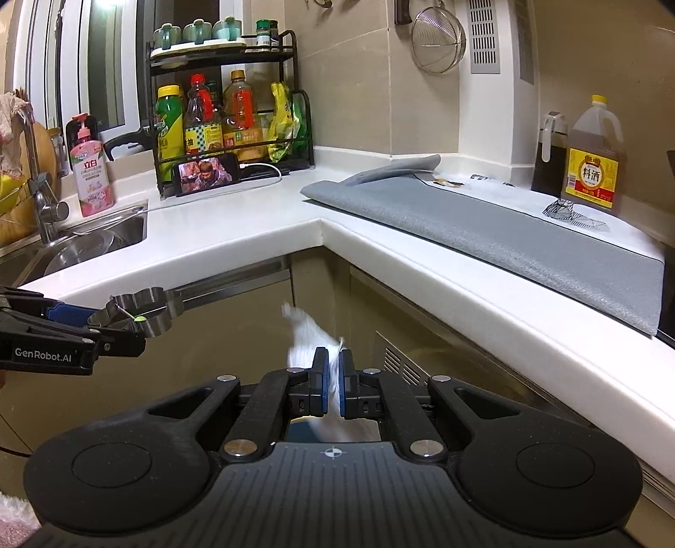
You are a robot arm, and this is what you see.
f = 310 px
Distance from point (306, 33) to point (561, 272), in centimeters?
~85.0 cm

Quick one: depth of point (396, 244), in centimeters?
33.8 cm or so.

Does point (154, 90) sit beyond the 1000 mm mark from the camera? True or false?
False.

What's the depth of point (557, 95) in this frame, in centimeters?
Depth: 51.3 cm.

